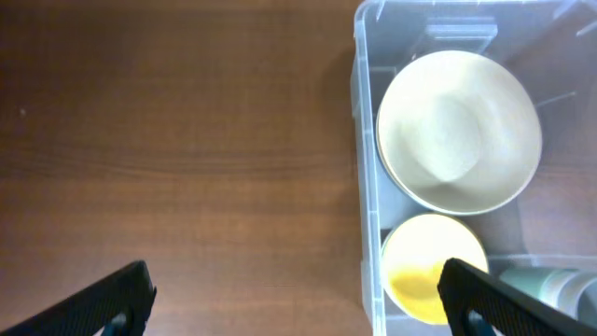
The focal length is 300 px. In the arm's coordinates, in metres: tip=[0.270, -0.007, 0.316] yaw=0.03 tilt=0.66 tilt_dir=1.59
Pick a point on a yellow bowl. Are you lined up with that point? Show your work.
Yellow bowl: pixel (432, 238)
Where the gripper would land if lowered vertically: (295, 242)
Error right in the image ≈ 0.173 m
Error up in the image ≈ 0.007 m
Image right, in the arm's axes = (cos(yaw), sin(yaw)) = (cos(0.03), sin(0.03)) = (1.000, 0.030)
Image up, in the arm's axes = (-sin(yaw), cos(yaw)) = (-0.030, 1.000)
Move = error right * image right + error up * image up = 0.173 * (1.000, 0.030) + 0.007 * (-0.030, 1.000) = (0.173, 0.012) m
Target = tip + move = (0.270, -0.007) + (0.173, 0.012) = (0.443, 0.005) m
Distance to move = sqrt(0.173^2 + 0.012^2) = 0.173 m
Lined up (within 0.02 m)? 0.173 >= 0.02, so no
